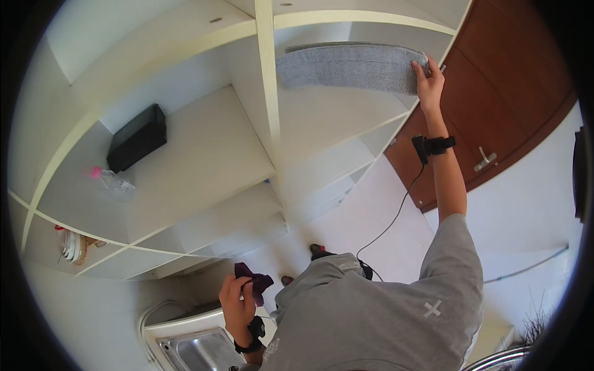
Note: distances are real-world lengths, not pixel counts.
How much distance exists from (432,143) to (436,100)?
9.8 cm

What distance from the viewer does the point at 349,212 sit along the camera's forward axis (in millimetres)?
1489

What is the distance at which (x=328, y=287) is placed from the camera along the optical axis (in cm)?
38.9

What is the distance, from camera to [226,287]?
0.285m

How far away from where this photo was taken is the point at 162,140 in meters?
0.453

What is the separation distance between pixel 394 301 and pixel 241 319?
10.58 inches

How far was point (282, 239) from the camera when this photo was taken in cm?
131.7

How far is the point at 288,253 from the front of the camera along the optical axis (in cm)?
134.9

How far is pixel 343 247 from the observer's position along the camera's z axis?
4.810ft

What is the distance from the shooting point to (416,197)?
5.068ft

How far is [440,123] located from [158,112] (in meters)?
0.726

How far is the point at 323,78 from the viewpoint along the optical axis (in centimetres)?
46.8

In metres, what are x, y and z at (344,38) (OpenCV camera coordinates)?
(0.172, -0.521, 0.574)

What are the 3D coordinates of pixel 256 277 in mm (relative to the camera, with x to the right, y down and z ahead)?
(-82, 200, 328)

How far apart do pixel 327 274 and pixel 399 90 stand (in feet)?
1.796

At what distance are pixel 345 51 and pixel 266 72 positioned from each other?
0.897 ft

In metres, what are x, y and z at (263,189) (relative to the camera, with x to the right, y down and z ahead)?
(-0.139, 0.054, 0.735)

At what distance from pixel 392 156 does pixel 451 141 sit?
1.529 m
